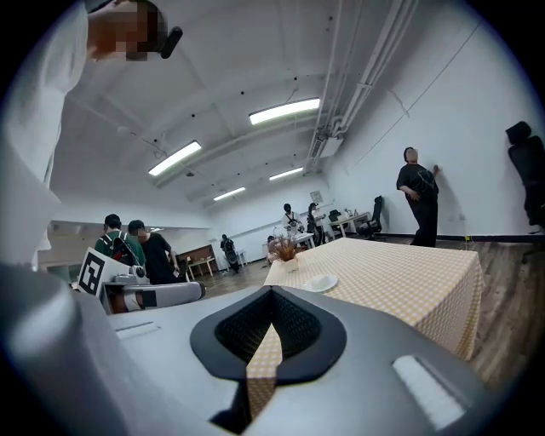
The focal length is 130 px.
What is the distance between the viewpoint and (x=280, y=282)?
0.700m

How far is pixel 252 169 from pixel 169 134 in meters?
2.713

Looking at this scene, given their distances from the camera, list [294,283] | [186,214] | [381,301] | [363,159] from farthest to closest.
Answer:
[186,214], [363,159], [294,283], [381,301]

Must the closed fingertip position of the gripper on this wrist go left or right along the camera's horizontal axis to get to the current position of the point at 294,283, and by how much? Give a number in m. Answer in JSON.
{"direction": "right", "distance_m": 0.118}

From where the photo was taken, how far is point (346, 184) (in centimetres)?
379.5

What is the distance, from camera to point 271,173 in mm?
4787

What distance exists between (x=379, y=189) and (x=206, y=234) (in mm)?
6405

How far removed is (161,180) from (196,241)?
305.9 cm

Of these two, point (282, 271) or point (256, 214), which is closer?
point (282, 271)

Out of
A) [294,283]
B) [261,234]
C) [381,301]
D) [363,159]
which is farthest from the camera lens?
[261,234]

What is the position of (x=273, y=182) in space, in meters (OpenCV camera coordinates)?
(0.044, -1.599, 5.376)

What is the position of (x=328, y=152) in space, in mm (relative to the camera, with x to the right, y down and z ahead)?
(1678, -2030, 3449)

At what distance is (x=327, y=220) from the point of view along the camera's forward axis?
16.555ft

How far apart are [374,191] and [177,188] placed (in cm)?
580.5

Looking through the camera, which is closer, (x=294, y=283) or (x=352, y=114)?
(x=294, y=283)

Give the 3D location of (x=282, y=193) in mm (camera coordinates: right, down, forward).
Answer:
(402, -1103, 5328)

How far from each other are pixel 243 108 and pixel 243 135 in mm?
683

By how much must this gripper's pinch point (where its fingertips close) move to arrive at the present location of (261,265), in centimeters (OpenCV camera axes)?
(-42.5, 161.9, 445.9)

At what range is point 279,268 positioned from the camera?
998 millimetres

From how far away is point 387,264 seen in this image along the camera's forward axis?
1.359 ft

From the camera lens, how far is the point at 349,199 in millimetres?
3884

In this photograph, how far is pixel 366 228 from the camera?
95.76 inches

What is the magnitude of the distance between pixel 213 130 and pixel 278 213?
3.716 m

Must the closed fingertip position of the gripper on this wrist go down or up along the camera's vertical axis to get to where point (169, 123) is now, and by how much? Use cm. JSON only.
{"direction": "up", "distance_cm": 191.1}

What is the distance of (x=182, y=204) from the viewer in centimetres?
402.3

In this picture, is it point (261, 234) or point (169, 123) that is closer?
point (169, 123)

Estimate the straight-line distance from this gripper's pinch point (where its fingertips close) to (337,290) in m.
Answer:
0.449
